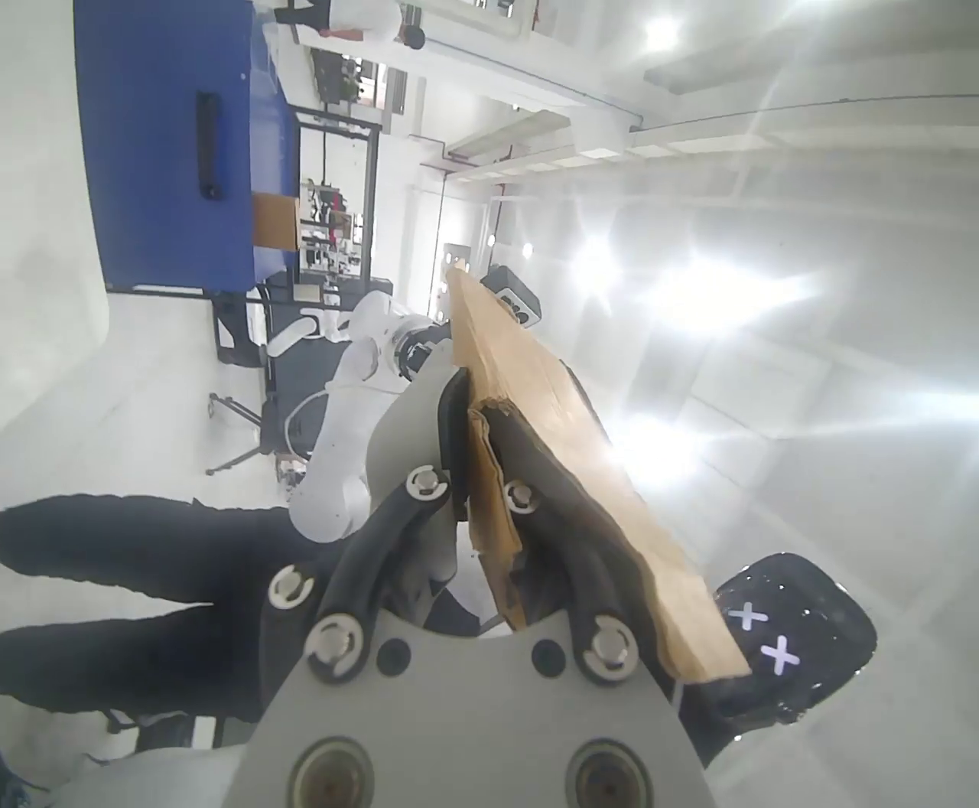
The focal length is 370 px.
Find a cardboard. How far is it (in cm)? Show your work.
Pixel: (273, 214)
Edge pixels: (275, 194), (277, 248)
Apparent size = √((277 - 275)² + (248 - 194)²) = 54 px
Actual size ≈ 8.6 cm
Depth = focal length · actual size / apparent size = 370 · 8.6 / 54 = 58.9 cm
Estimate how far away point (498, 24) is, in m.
4.431
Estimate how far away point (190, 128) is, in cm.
46.4
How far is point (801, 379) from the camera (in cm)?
393.5
